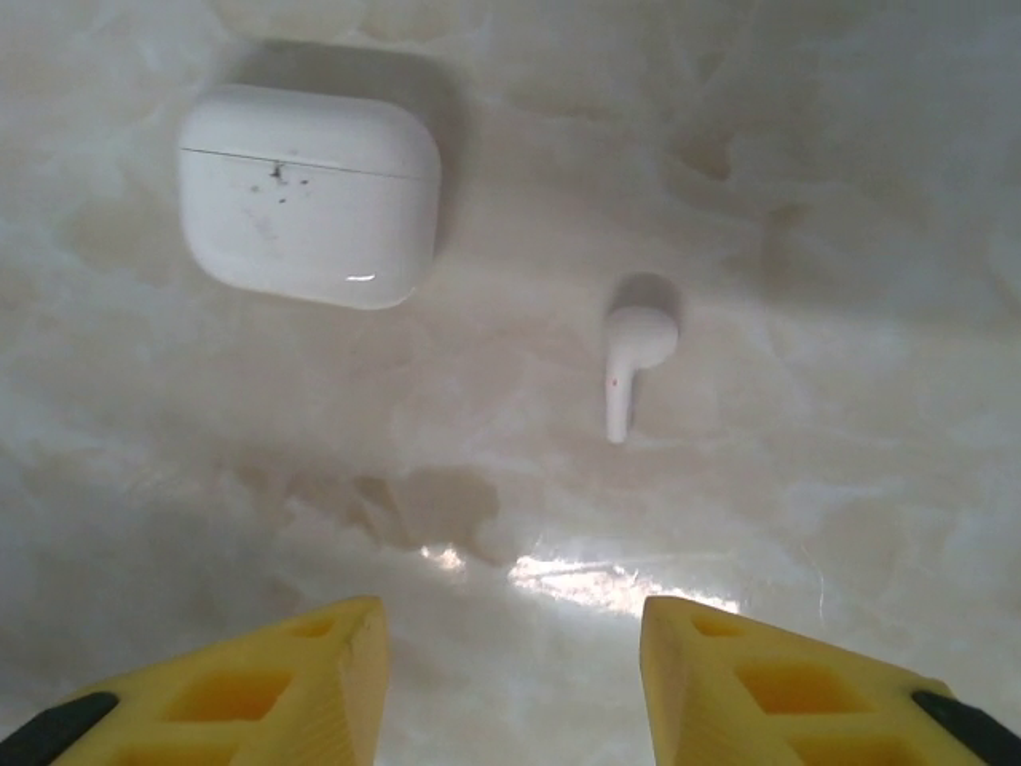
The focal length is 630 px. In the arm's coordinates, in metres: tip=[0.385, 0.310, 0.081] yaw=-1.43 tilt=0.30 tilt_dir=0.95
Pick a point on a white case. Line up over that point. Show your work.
White case: at (310, 192)
Going straight down, the gripper lands at: (572, 466)
Offset right in the picture ~ -0.053 m
Offset up in the picture ~ 0.065 m
Picture right, in the arm's axes = (cos(yaw), sin(yaw)) = (cos(-1.43), sin(-1.43)) = (0.140, -0.990)
Picture up, in the arm's axes = (-sin(yaw), cos(yaw)) = (0.990, 0.140)
Move = offset right * picture right + offset up * picture up = -0.053 * (0.140, -0.990) + 0.065 * (0.990, 0.140) = (0.057, 0.062) m
Goal = tip + move = (0.385, 0.310) + (0.057, 0.062) = (0.442, 0.372) m
Length of the move = sqrt(0.057**2 + 0.062**2) = 0.084 m
Already lined up (within 0.02 m)? 0.084 >= 0.02, so no
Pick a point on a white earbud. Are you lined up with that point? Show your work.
White earbud: at (643, 334)
Going straight down, the gripper lands at: (572, 466)
Offset right in the picture ~ 0.015 m
Offset up in the picture ~ 0.035 m
Picture right, in the arm's axes = (cos(yaw), sin(yaw)) = (cos(-1.43), sin(-1.43)) = (0.140, -0.990)
Picture up, in the arm's axes = (-sin(yaw), cos(yaw)) = (0.990, 0.140)
Move = offset right * picture right + offset up * picture up = 0.015 * (0.140, -0.990) + 0.035 * (0.990, 0.140) = (0.037, -0.010) m
Goal = tip + move = (0.385, 0.310) + (0.037, -0.010) = (0.422, 0.300) m
Length of the move = sqrt(0.037**2 + (-0.010)**2) = 0.038 m
Lined up (within 0.02 m)? 0.038 >= 0.02, so no
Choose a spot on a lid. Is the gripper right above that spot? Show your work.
Lid: at (243, 120)
Going straight down, the gripper lands at: (572, 466)
Offset right in the picture ~ -0.068 m
Offset up in the picture ~ 0.080 m
Picture right, in the arm's axes = (cos(yaw), sin(yaw)) = (cos(-1.43), sin(-1.43)) = (0.140, -0.990)
Picture up, in the arm's axes = (-sin(yaw), cos(yaw)) = (0.990, 0.140)
Move = offset right * picture right + offset up * picture up = -0.068 * (0.140, -0.990) + 0.080 * (0.990, 0.140) = (0.070, 0.079) m
Goal = tip + move = (0.385, 0.310) + (0.070, 0.079) = (0.455, 0.389) m
Length of the move = sqrt(0.070**2 + 0.079**2) = 0.106 m
Lined up (within 0.02 m)? 0.106 >= 0.02, so no
